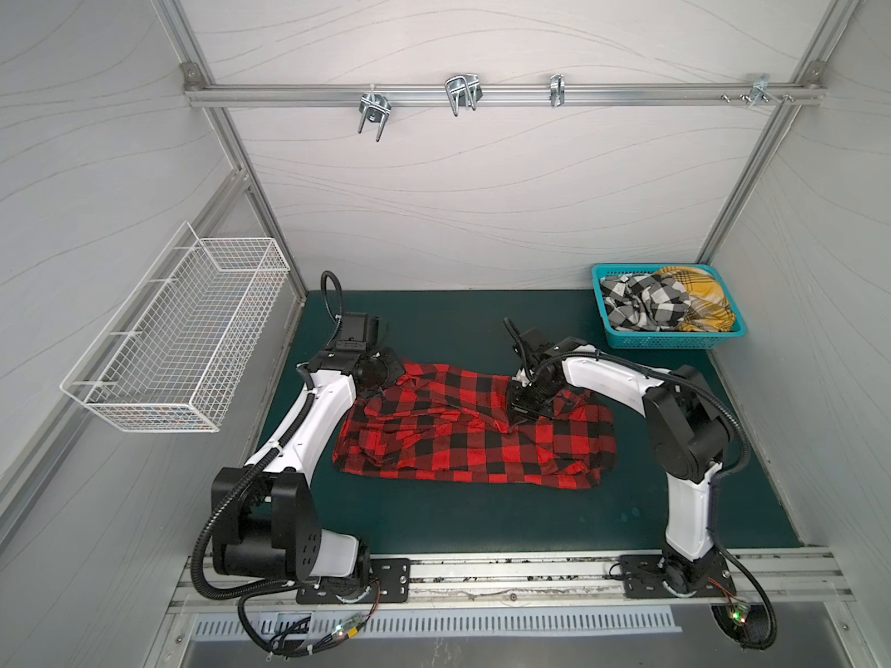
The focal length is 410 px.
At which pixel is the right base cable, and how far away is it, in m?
(744, 644), 0.686 m
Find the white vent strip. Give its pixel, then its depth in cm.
(291, 629), 71.9 cm
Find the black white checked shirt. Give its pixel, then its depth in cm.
(635, 301), 111.6 cm
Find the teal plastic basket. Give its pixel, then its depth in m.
(665, 307), 1.061 m
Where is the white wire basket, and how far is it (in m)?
(175, 355), 0.697 m
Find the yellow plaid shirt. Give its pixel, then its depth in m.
(709, 309), 1.053 m
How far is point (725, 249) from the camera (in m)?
1.131
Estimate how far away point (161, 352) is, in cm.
68.0
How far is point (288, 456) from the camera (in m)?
0.457
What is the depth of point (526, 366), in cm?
80.6
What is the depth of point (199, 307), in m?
0.768
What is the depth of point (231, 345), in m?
0.639
